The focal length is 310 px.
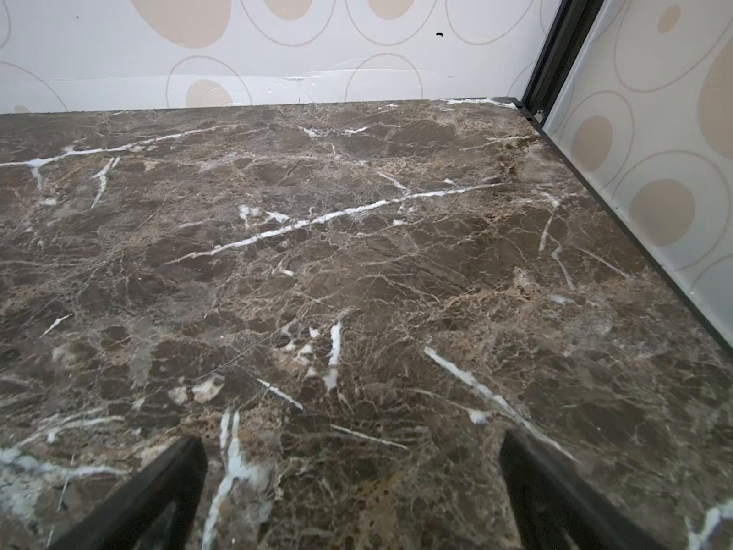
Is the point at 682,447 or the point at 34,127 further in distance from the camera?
the point at 34,127

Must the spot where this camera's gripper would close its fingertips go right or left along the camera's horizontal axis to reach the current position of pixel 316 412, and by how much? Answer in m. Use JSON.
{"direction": "left", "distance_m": 0.021}

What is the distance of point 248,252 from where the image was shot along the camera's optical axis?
221 millimetres

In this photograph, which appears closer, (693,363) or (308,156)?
(693,363)

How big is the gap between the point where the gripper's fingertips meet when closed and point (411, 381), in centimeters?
8.4

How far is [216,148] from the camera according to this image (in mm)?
297

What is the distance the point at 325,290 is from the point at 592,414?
162 millimetres

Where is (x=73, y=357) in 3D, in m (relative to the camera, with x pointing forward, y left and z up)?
(0.169, 0.168, -0.044)

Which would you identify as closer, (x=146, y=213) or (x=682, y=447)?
(x=682, y=447)

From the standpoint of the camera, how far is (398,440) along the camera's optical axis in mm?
155

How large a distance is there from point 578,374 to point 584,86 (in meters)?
0.35

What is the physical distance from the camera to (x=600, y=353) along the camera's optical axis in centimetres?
18.9

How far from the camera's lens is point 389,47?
0.36 m

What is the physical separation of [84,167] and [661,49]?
534 millimetres

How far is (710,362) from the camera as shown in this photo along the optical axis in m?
0.19

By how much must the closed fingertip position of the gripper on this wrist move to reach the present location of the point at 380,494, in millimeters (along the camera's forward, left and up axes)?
(47, -11, -44)

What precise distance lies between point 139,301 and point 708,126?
0.45 meters

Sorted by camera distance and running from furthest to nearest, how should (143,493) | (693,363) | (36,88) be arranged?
(36,88)
(693,363)
(143,493)

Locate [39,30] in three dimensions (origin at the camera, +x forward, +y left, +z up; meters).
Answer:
(0.310, 0.349, 0.244)

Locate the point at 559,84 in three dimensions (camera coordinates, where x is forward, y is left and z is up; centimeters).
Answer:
(39.4, -24.0, 22.4)

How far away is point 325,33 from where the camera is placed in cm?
34.8

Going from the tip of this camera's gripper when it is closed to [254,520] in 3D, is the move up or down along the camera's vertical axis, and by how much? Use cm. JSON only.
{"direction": "down", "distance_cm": 5.0}

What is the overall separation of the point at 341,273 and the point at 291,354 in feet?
0.20

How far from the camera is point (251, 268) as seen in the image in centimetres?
21.3

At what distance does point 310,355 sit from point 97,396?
0.373 ft

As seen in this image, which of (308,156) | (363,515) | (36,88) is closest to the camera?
(363,515)

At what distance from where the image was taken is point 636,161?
317mm
